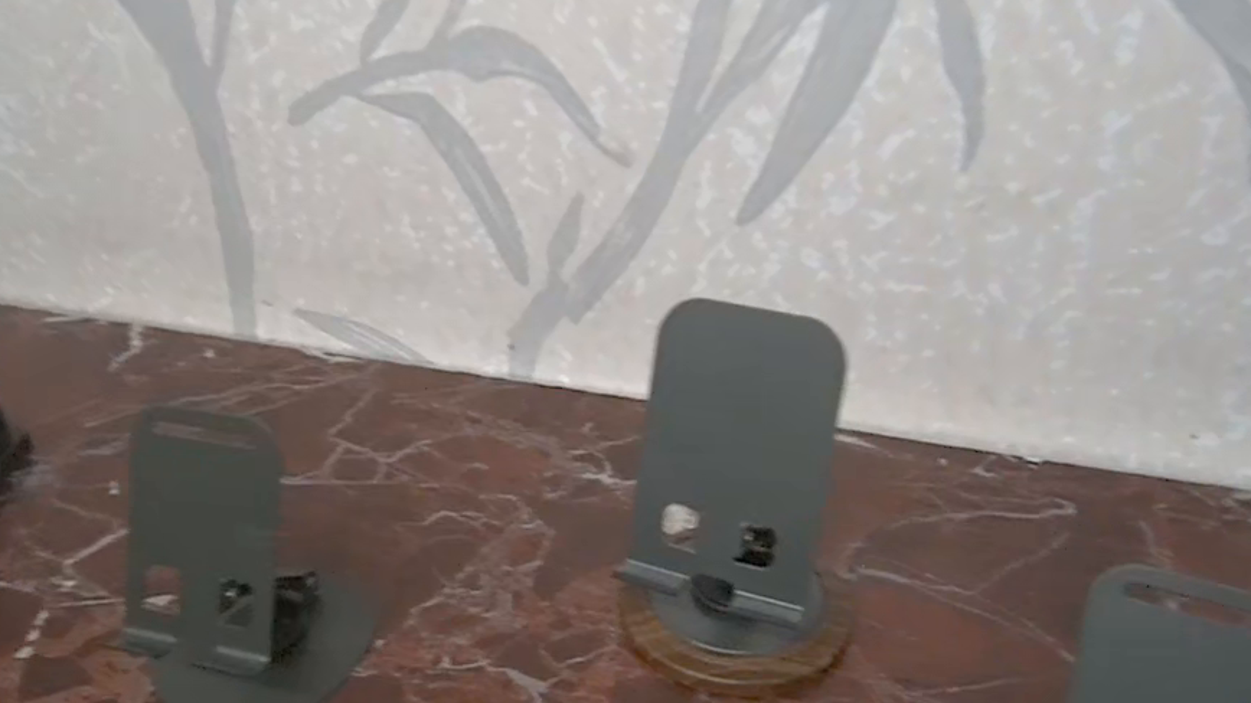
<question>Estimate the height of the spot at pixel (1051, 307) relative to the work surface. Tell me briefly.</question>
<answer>Its height is 2.3 in.</answer>
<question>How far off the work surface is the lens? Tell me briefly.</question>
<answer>The camera is at 10.4 in.</answer>
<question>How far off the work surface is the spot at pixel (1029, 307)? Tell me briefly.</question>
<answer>It's 2.3 in up.</answer>
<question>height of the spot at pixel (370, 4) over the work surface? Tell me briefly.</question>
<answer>It's 7.3 in up.</answer>
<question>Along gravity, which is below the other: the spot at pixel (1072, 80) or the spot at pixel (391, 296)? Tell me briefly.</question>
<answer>The spot at pixel (391, 296) is lower.</answer>
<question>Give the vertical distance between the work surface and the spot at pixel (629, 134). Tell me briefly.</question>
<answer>It's 5.0 in up.</answer>
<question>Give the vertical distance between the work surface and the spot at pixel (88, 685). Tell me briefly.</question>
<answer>It's 0.0 in up.</answer>
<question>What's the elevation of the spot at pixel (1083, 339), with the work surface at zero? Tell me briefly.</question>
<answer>Its height is 1.7 in.</answer>
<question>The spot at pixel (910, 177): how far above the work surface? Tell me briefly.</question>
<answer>Its height is 4.5 in.</answer>
